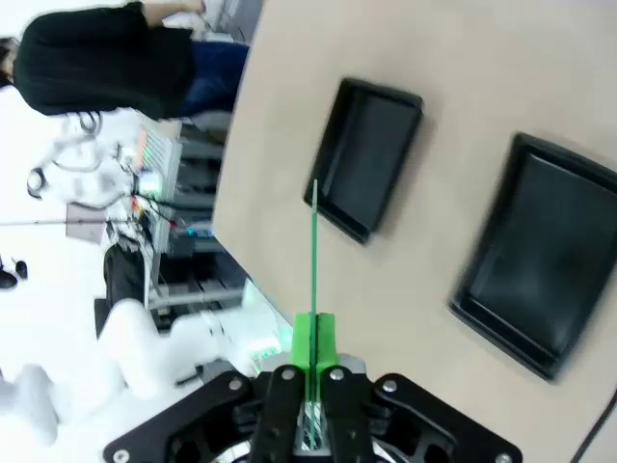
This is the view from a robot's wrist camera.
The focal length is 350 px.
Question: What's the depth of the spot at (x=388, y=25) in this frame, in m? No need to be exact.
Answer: About 0.40 meters.

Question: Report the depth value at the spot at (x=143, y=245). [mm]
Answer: 1818 millimeters, roughly.

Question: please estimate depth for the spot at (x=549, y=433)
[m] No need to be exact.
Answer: I'd say 0.25 meters.

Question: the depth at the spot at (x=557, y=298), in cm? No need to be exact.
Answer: Its depth is about 26 centimeters.

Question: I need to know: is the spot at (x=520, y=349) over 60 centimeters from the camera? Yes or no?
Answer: No

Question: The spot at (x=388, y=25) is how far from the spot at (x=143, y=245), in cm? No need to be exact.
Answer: My estimate is 179 centimeters.

